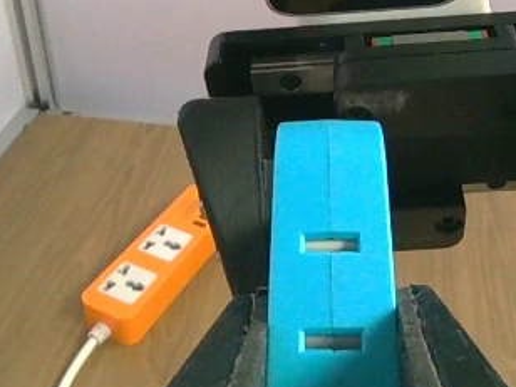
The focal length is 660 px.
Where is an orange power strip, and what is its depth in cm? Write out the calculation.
Pixel: (138, 287)
Endpoints: (130, 244), (179, 293)
Span in the image = √((179 - 130)² + (293 - 244)²) = 69 px
True span ≈ 5.8 cm
Depth = focal length · true span / span in the image = 660 · 5.8 / 69 = 55.5 cm
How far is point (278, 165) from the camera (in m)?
0.095
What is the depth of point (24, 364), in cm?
48.4
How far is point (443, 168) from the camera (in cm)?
18.1
